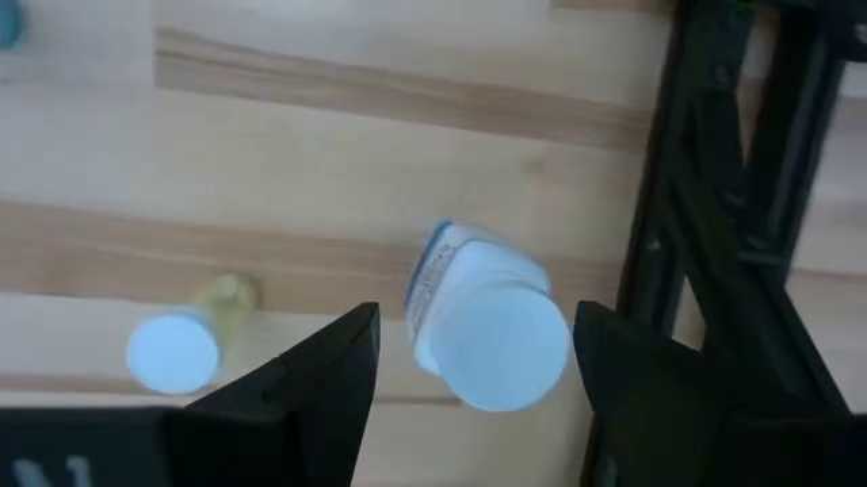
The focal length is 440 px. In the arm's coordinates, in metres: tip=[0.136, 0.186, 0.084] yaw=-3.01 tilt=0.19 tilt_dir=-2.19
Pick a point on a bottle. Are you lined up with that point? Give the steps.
Bottle: at (179, 342)
Going straight down, the gripper lands at: (430, 237)
Offset right in the picture ~ -0.094 m
Offset up in the picture ~ -0.022 m
Picture right, in the arm's axes = (cos(yaw), sin(yaw)) = (cos(-3.01), sin(-3.01)) = (-0.991, -0.131)
Picture up, in the arm's axes = (-sin(yaw), cos(yaw)) = (0.131, -0.991)
Move = offset right * picture right + offset up * picture up = -0.094 * (-0.991, -0.131) + (-0.022) * (0.131, -0.991) = (0.090, 0.034) m
Goal = tip + move = (0.136, 0.186) + (0.090, 0.034) = (0.226, 0.220) m
Length of the move = sqrt(0.090**2 + 0.034**2) = 0.096 m
Lined up (within 0.02 m)? 0.096 >= 0.02, so no
